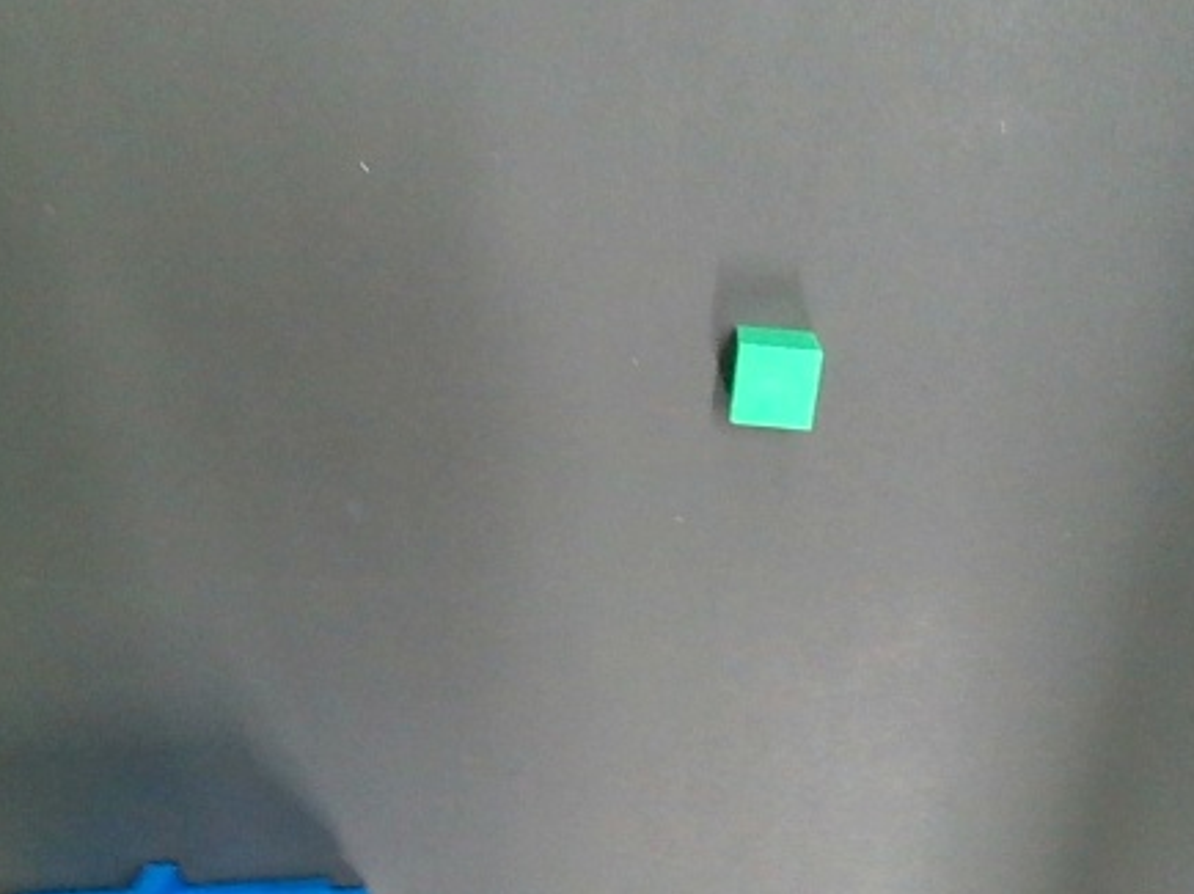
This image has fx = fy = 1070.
The green cube lies at roughly 45.2cm from the camera.
To grasp the green cube, the gripper must open about 3.7cm.
